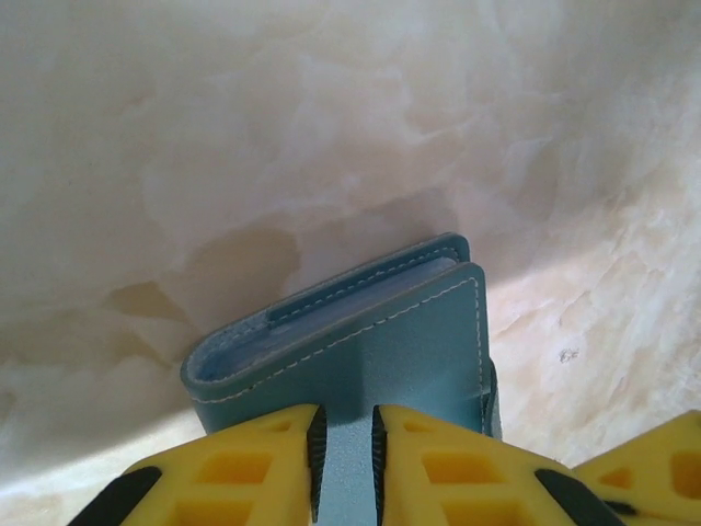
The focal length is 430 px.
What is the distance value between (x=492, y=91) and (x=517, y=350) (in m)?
0.097

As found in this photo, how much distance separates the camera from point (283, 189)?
3.62 inches

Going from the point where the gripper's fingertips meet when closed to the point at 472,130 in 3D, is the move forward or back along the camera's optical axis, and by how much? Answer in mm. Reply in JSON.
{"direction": "forward", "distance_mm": 22}

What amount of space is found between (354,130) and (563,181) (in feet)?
0.287

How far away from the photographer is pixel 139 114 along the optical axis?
2.89 inches

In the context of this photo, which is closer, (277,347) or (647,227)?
(277,347)

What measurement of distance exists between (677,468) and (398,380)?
5.9 cm

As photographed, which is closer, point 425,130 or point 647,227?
point 425,130

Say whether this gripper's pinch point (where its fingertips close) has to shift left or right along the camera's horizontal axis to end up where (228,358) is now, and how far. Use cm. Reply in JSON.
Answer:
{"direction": "left", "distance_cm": 2.4}

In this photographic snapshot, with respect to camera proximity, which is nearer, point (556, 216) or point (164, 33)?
point (164, 33)

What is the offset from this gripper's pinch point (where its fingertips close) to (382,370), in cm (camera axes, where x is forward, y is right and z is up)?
(0.2, 0.8, 1.1)

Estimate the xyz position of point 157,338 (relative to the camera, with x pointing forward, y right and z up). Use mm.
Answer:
(88, -38, -15)

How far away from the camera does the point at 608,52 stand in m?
0.136

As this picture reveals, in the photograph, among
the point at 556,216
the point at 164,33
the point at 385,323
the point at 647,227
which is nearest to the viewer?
the point at 164,33

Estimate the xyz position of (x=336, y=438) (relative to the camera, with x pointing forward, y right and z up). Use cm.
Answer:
(9.5, -0.1, -3.8)

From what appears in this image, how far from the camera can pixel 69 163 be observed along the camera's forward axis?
0.230 feet

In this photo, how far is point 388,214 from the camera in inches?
4.31

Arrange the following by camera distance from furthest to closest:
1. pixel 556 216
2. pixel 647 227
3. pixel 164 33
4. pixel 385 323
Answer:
pixel 647 227 → pixel 556 216 → pixel 385 323 → pixel 164 33

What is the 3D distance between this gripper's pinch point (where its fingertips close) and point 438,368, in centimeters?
2.7

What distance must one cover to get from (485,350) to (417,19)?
0.082 meters

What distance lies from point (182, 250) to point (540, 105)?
11.0cm

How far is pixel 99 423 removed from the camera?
0.285ft

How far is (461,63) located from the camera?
4.20 inches

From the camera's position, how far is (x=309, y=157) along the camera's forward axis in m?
0.093

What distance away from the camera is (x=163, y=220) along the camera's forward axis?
0.266 ft

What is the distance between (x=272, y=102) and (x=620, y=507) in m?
0.105

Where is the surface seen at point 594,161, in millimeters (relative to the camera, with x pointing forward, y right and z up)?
(152, 89, 37)
